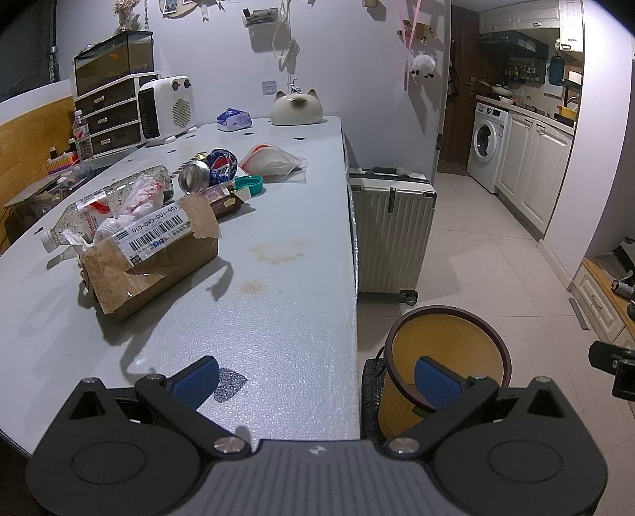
Need to know the nearer one: the torn box at pixel (153,258) or the crumpled wrapper at pixel (139,195). Reply in plain English.

It looks like the torn box is nearer.

Okay, the white bag at pixel (274,161) versus the table at pixel (286,318): which one's closer to the camera? Reply in plain English.

That would be the table.

i need the depth for the spot at pixel (340,339)
Reply in plain English.

That's 21.5cm.

How far away does the spot at pixel (523,286) sit from the point where this was shot? Reply in plain English.

Estimated at 137.4cm.

Next: the spot at pixel (293,218) or the spot at pixel (516,309), which is closer to the camera? Reply in plain English.

Closer: the spot at pixel (293,218)

Camera-to-spot at pixel (365,224) range? Reply in plain English.

Roughly 106.1cm.

